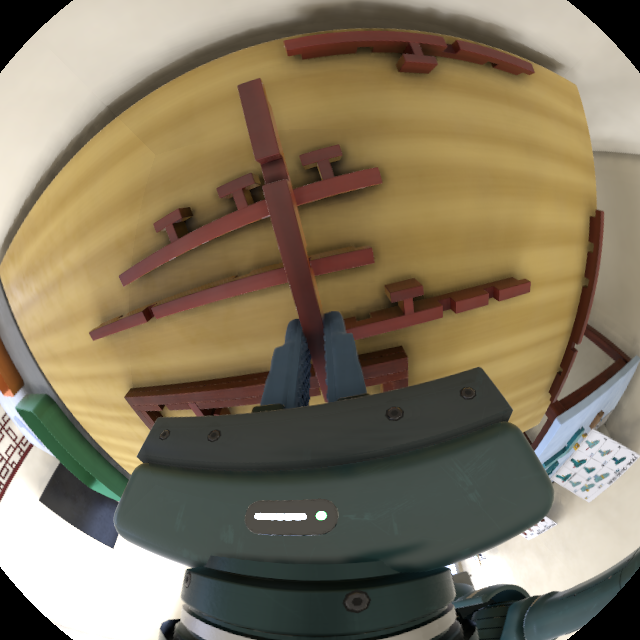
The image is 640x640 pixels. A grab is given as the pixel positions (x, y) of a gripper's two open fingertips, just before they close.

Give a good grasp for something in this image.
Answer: [[429, 30], [445, 71]]

